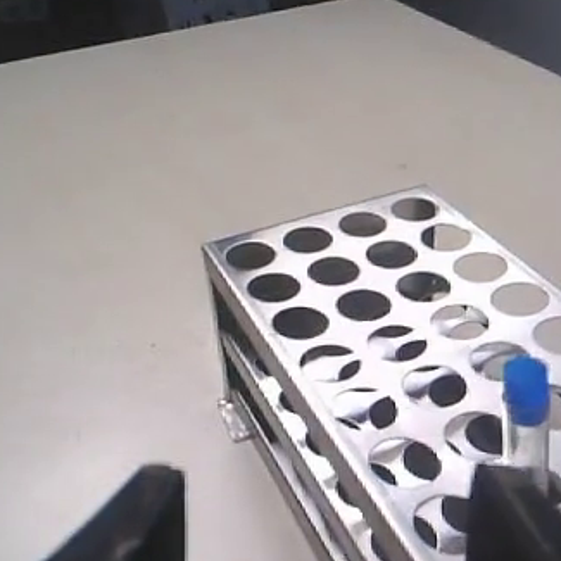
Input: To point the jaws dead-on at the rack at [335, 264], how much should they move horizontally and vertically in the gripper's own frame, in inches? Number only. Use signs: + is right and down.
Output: (0.2, 1.4)
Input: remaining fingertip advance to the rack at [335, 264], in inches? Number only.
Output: 8.9
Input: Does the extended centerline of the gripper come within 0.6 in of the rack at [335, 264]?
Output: Nope
